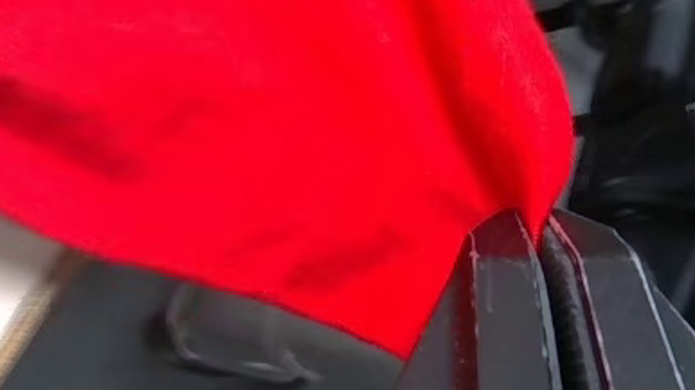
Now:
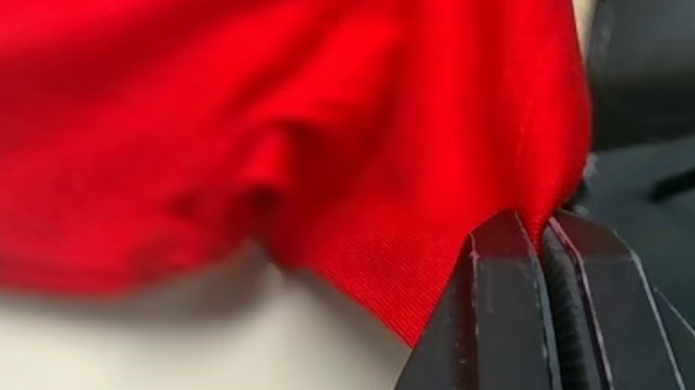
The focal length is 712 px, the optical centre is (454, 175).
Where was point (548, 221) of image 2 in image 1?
on the gripper
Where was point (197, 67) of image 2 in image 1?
out of view
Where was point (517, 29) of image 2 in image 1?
moved
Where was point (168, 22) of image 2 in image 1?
out of view
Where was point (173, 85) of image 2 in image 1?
out of view
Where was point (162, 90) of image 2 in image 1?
out of view
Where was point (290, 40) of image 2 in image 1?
out of view
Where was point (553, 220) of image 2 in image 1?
on the gripper
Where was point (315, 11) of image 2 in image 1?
out of view
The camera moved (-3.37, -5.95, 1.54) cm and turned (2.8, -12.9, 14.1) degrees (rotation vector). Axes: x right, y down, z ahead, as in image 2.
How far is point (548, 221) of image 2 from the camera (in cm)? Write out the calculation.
Same point in image 1: it moves with the camera, so can't triangulate
Estimated depth ≈ 8.6 cm
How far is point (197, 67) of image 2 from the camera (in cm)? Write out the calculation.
Same point in image 1: out of view, so can't triangulate
Estimated depth ≈ 13.5 cm
